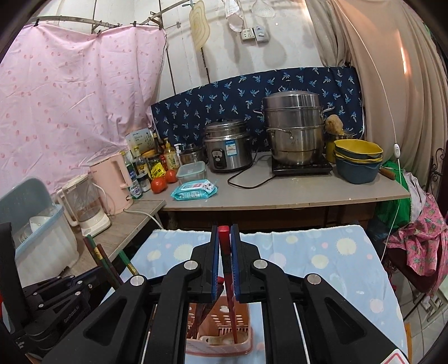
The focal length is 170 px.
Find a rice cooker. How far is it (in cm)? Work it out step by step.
Position in the image: (227, 140)
Edges: (224, 119), (232, 170)
Apparent span = sqrt((232 - 224)**2 + (170 - 119)**2) = 52 px
True span ~ 26.9 cm
Depth = focal length * true span / apparent span = 170 * 26.9 / 52 = 87.9 cm
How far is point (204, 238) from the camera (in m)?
0.500
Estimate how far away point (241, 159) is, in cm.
88.2
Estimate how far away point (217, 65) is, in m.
0.984
